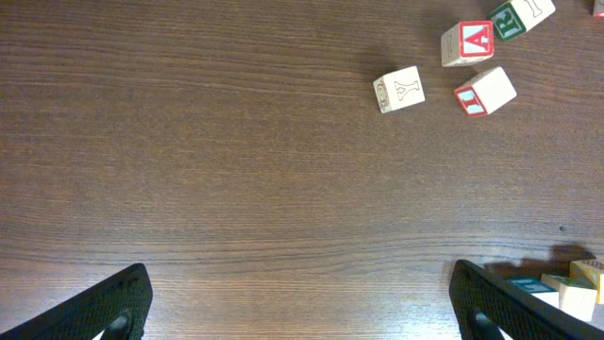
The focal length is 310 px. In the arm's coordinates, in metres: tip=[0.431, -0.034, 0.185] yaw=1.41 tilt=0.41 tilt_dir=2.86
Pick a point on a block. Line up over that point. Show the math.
Block: at (485, 93)
Spot straight below the gripper: (290, 197)
Offset right in the image ≈ 0.166 m
Offset up in the image ≈ 0.095 m
Image right, in the arm's axes = (cos(yaw), sin(yaw)) = (cos(1.41), sin(1.41)) = (0.160, 0.987)
Image up, in the arm's axes = (-sin(yaw), cos(yaw)) = (-0.987, 0.160)
Move = offset right × image right + offset up × image up = 0.166 × (0.160, 0.987) + 0.095 × (-0.987, 0.160) = (-0.067, 0.179) m
Target = tip + move = (0.431, -0.034) + (-0.067, 0.179) = (0.364, 0.145) m
Distance to move = √((-0.067)² + 0.179²) = 0.191 m
Lined up before the move (within 0.02 m)? 0.191 ≥ 0.02, so no
